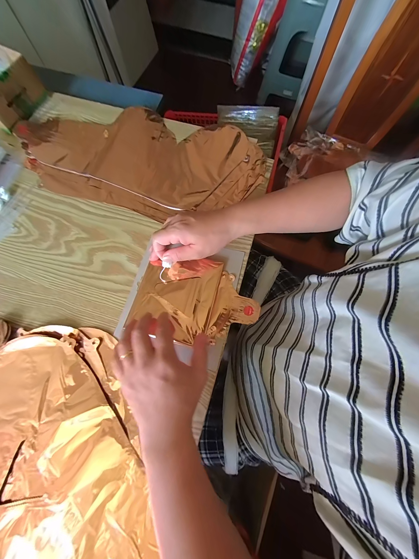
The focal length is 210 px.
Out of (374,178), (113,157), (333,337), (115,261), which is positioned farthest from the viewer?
(113,157)

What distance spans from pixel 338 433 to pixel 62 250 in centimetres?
44.9

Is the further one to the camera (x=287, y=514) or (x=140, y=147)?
(x=287, y=514)

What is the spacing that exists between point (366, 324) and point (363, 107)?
96.4 cm

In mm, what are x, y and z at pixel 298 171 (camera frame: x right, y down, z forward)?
(309, -376, 730)

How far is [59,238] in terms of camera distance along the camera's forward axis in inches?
14.55

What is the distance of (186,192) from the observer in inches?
15.34

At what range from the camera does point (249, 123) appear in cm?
72.6

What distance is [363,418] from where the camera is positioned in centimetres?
17.7

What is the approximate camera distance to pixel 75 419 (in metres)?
0.287

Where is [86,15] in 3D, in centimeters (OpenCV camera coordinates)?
(-46.4, -99.8, 79.7)

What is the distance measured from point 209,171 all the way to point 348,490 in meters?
0.456

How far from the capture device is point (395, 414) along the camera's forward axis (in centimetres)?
15.5

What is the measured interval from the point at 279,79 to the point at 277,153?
45.71 inches

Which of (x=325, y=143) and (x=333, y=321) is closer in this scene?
(x=333, y=321)

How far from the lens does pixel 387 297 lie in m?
0.207

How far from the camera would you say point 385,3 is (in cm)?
62.5

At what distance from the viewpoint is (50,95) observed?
46.5 cm

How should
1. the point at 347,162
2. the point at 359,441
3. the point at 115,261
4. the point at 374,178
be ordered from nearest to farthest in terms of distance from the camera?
the point at 359,441, the point at 374,178, the point at 115,261, the point at 347,162

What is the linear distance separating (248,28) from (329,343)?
6.805 ft

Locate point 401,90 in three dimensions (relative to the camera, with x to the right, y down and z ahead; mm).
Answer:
(636, -629, 698)

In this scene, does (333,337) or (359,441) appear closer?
(359,441)

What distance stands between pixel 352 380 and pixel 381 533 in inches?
3.81
